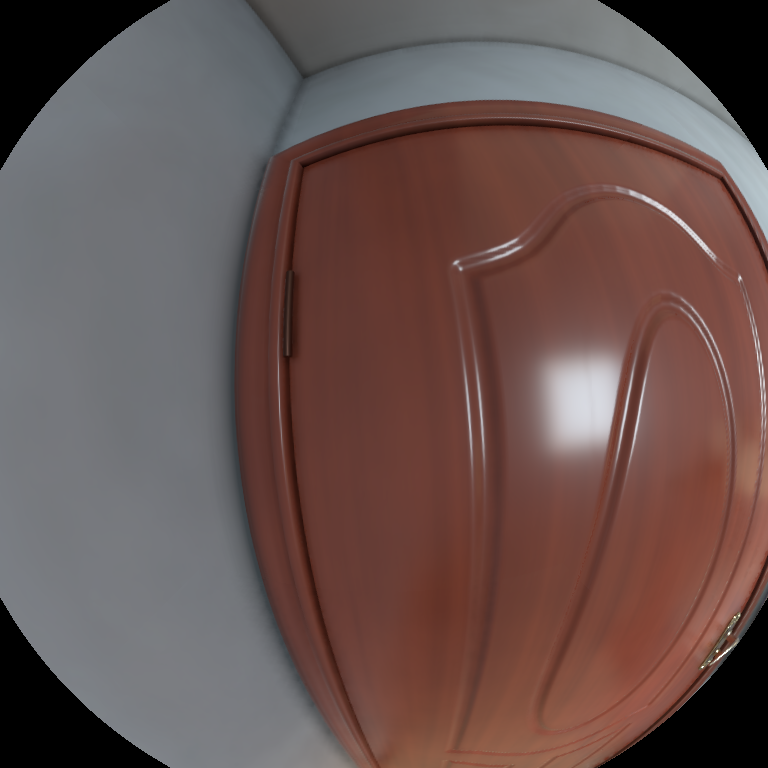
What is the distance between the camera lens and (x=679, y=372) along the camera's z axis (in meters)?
0.15

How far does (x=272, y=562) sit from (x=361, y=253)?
359 mm

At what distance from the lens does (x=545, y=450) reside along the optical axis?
0.19 meters

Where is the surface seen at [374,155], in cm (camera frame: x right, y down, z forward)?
(-1.3, -31.1, 26.6)

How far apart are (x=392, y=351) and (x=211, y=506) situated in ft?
0.81

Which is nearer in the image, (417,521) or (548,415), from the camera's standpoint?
(548,415)

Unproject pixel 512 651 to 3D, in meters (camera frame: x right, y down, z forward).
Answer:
(0.149, 0.310, 0.166)

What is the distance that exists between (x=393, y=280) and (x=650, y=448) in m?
0.31

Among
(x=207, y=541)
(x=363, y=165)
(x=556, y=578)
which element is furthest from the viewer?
(x=363, y=165)

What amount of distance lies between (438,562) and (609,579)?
19.8 centimetres

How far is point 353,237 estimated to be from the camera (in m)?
0.26

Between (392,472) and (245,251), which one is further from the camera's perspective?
(245,251)

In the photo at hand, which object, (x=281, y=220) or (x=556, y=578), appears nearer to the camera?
(x=556, y=578)

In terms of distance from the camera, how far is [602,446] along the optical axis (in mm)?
175

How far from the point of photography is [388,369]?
9.28 inches

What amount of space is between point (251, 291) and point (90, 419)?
0.22m

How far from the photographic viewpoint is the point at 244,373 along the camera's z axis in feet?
0.86

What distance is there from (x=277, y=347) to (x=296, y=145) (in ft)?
1.18

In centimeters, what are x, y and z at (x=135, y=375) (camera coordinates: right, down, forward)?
(-21.4, -0.7, 15.7)

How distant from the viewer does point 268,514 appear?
245 mm

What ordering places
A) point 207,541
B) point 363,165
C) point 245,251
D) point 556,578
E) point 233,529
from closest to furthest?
point 556,578 < point 207,541 < point 233,529 < point 363,165 < point 245,251

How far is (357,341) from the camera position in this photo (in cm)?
24.6

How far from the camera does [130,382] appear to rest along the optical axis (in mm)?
151
